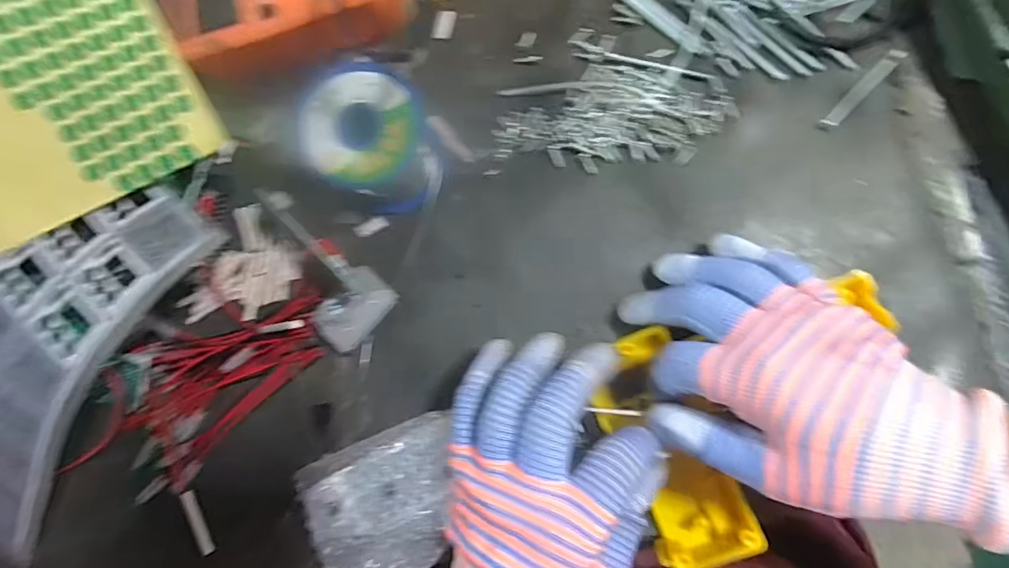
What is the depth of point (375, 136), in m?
0.256
